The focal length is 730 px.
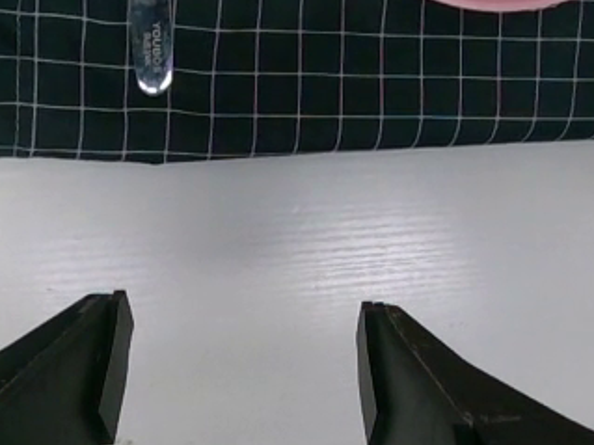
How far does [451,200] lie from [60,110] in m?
0.177

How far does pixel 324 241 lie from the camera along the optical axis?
328mm

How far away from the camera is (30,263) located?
292 millimetres

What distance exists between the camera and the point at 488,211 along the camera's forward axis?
0.348m

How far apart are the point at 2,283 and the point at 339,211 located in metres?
0.145

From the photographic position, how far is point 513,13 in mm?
307

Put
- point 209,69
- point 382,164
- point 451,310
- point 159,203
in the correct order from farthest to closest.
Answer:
point 451,310, point 382,164, point 159,203, point 209,69

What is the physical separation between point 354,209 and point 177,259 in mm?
81

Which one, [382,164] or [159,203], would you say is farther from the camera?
[382,164]

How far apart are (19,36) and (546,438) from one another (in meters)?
0.236

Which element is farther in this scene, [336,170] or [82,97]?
[336,170]

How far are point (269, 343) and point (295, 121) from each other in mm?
107

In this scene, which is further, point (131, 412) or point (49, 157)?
point (131, 412)

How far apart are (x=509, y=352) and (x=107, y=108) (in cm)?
23.8

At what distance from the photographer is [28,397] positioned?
0.097 metres

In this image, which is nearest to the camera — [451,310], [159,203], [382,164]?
[159,203]

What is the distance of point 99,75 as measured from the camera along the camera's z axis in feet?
0.881

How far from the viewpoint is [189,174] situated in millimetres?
300

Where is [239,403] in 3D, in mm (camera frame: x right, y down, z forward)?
(-27, 85, 343)

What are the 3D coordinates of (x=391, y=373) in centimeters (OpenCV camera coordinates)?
(1.5, 2.5, 12.0)

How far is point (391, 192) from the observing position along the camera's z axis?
329 millimetres

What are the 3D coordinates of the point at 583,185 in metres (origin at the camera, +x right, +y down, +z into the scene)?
(0.139, -0.018, 0.359)

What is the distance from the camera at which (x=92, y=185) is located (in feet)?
0.950
